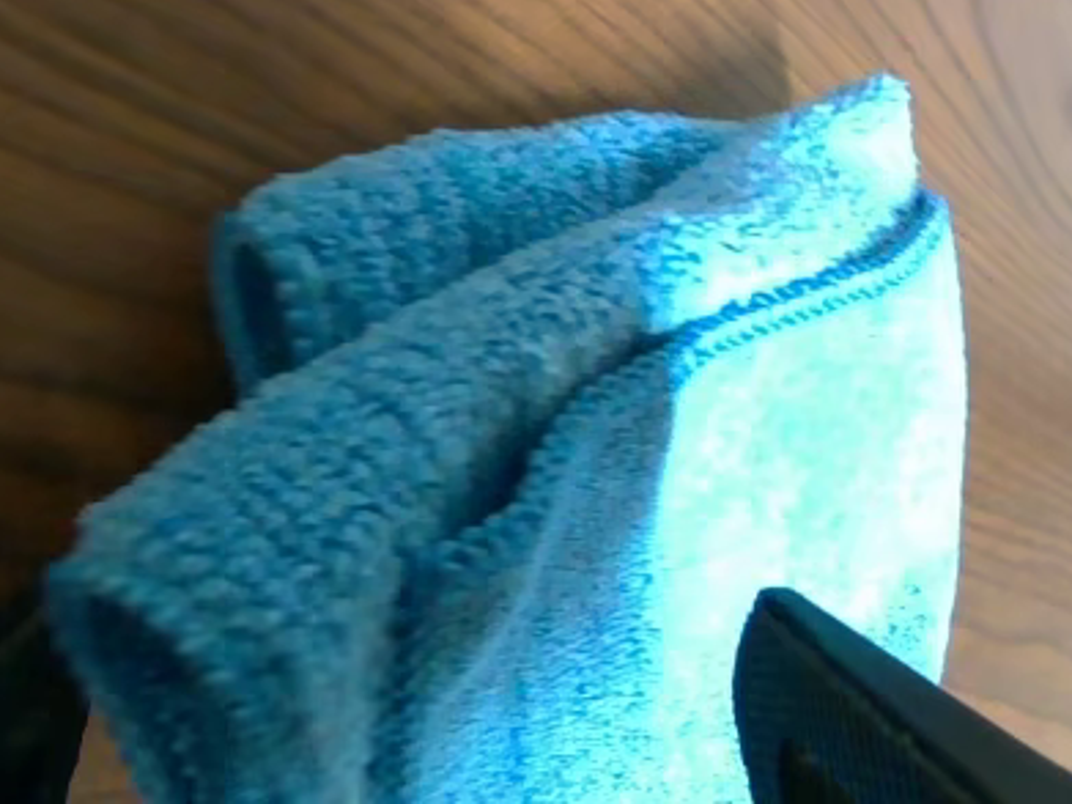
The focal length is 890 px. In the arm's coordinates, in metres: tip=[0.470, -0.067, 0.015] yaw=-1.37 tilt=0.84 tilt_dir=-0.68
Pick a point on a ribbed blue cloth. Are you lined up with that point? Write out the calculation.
Ribbed blue cloth: pixel (593, 327)
Spot straight below the gripper: (397, 626)
Error right in the picture ≈ 0.017 m
Error up in the picture ≈ 0.032 m
Picture right, in the arm's axes = (cos(yaw), sin(yaw)) = (cos(-1.37), sin(-1.37)) = (0.199, -0.980)
Picture up, in the arm's axes = (-sin(yaw), cos(yaw)) = (0.980, 0.199)
Move = error right * picture right + error up * picture up = 0.017 * (0.199, -0.980) + 0.032 * (0.980, 0.199) = (0.035, -0.010) m
Target = tip + move = (0.470, -0.067) + (0.035, -0.010) = (0.505, -0.077) m
Distance to move = sqrt(0.035^2 + (-0.010)^2) = 0.036 m
Lined up (within 0.02 m)? 0.036 >= 0.02, so no
